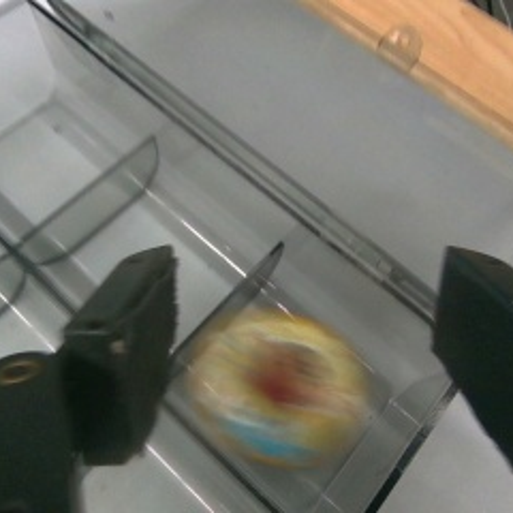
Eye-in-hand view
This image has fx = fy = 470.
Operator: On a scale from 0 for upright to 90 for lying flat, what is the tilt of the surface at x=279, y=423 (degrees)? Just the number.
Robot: 82
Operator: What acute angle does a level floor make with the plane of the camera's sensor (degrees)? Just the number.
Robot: 24
